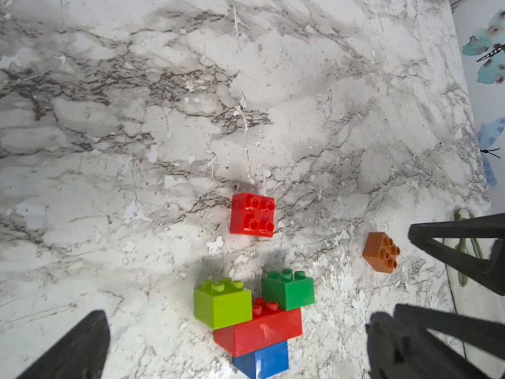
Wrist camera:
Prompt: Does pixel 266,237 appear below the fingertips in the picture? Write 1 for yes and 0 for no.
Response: 0

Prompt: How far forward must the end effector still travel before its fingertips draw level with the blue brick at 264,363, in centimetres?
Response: 5.7 centimetres

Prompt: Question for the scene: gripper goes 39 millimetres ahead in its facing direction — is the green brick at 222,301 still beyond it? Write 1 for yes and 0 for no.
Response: 1

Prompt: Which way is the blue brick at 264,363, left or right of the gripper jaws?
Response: right

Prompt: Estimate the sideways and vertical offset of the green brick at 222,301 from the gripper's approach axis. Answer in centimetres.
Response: left by 0.9 centimetres / down by 7.6 centimetres

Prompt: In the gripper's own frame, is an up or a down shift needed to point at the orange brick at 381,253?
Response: down

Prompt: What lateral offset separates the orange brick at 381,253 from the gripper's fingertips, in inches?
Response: right by 6.3 inches

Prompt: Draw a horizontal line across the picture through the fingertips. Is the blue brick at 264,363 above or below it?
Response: below

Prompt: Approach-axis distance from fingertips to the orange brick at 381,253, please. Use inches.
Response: 6.8 inches

